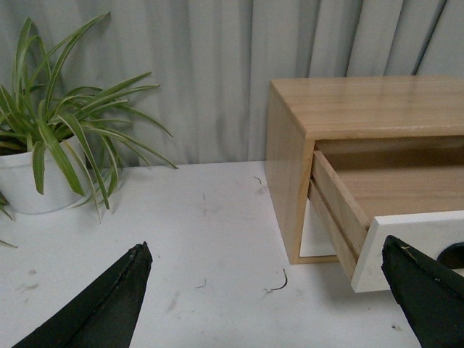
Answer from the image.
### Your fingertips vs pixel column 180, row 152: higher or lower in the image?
Lower

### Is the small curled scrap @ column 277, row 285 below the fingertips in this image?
Yes

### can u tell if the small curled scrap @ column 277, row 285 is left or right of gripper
Right

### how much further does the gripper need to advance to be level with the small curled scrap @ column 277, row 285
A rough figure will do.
19 cm

